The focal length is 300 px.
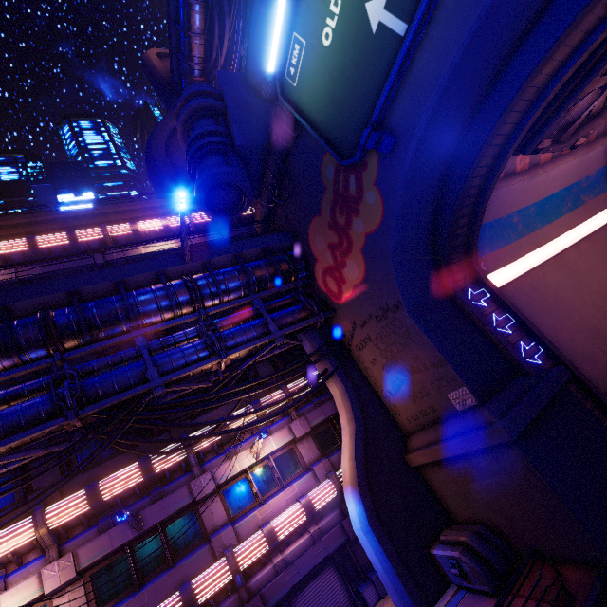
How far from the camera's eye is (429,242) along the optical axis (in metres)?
12.2

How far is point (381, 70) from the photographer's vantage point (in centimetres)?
862

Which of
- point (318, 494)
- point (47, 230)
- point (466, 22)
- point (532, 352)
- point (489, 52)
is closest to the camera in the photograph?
point (466, 22)

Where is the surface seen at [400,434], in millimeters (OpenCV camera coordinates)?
(4277, 5779, 13352)

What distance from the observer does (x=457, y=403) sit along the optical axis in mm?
10633

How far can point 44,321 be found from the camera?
34.3 feet

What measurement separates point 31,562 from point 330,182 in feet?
58.2

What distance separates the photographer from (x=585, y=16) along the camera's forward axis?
757 centimetres

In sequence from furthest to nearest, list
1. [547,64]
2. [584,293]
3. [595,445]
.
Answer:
[584,293] > [595,445] > [547,64]

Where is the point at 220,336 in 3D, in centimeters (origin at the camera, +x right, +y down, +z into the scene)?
(-346, 136, 1264)

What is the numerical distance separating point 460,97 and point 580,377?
10.9m

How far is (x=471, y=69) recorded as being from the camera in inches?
324

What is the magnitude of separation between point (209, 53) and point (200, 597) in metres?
44.5

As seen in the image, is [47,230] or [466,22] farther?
[47,230]

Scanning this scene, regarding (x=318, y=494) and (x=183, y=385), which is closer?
(x=183, y=385)

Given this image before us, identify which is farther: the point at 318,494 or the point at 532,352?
the point at 318,494

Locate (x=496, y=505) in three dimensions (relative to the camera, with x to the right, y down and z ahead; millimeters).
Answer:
(6379, 6693, 10031)

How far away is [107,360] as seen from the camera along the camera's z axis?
1167cm

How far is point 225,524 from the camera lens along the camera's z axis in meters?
12.7

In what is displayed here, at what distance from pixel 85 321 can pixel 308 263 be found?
9812 millimetres

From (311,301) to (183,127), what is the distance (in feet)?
37.3

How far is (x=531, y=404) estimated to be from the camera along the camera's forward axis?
9453 millimetres

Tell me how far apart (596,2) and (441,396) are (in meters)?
11.5
